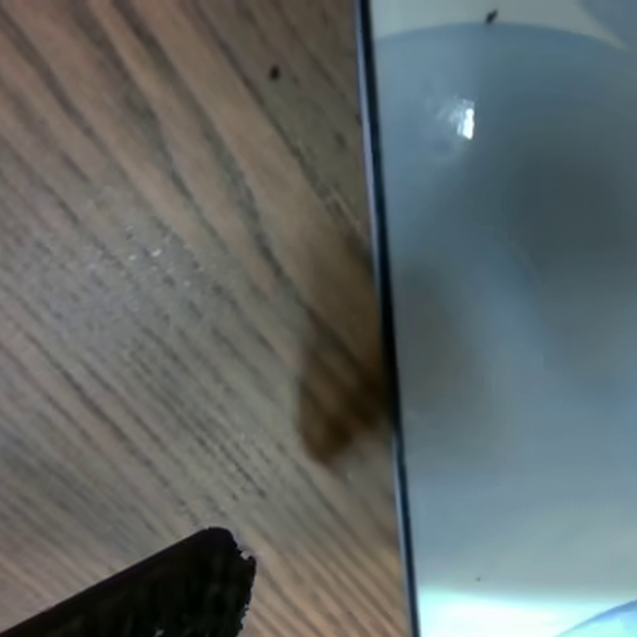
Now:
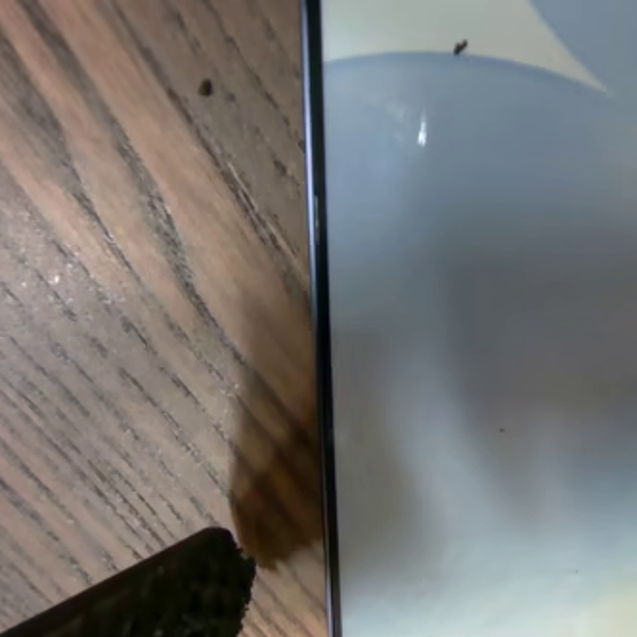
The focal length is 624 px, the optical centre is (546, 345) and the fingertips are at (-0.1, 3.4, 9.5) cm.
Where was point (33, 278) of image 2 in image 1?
[139, 251]
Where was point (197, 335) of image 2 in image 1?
[276, 295]
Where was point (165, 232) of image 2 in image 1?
[246, 205]
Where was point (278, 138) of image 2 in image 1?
[337, 113]
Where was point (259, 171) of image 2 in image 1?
[322, 144]
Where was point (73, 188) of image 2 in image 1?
[168, 171]
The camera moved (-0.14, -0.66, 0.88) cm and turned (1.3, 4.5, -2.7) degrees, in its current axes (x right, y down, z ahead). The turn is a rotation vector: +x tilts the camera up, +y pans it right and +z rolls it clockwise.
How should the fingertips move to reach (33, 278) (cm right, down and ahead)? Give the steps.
In image 1: (139, 251)
Lens distortion: small
Corrected for the turn = (139, 251) rotated by (-1.3, -4.5, 2.7) degrees = (72, 239)
Shift in x = 72 − 33 = 39 px
Pixels from centre = 72 − 546 = -474 px
Depth = (focal length × move right − pixels from centre × move ahead) / shift = (624 × (-0.14) − (-474) × 0.88) / 39 = (-87.36 − (-417.12)) / 39 = 329.76 / 39 = 8.5 cm
Right of the camera = (x − centre x) × depth / focal length = (33 − 546) × 8.5 / 624 = -7.0 cm
Down from the camera = (y − centre y) × depth / focal length = (278 − 345) × 8.5 / 624 = -0.9 cm
Offset = (right, down, depth) − fingertips = (-7.0, -0.9, 8.5) − (-0.1, 3.4, 9.5) = (-6.9, -4.3, -1.0) cm
Between the fingers? no
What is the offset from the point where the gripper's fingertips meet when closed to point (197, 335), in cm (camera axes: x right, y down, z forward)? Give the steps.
In image 1: (276, 295)
Lens distortion: small
Corrected for the turn = (276, 295) rotated by (-1.3, -4.5, 2.7) degrees = (219, 293)
Shift in y = 293 − 335 = -42 px
Pixels from centre = 293 − 345 = -52 px
Depth = (focal length × move down − pixels from centre × move ahead) / shift = (624 × (-0.66) − (-52) × 0.88) / (-42) = (-411.84 − (-45.76)) / (-42) = -366.08 / (-42) = 8.7 cm
Right of the camera = (x − centre x) × depth / focal length = (197 − 546) × 8.7 / 624 = -4.9 cm
Down from the camera = (y − centre y) × depth / focal length = (335 − 345) × 8.7 / 624 = -0.1 cm
Offset = (right, down, depth) − fingertips = (-4.9, -0.1, 8.7) − (-0.1, 3.4, 9.5) = (-4.8, -3.5, -0.8) cm
Between the fingers? no
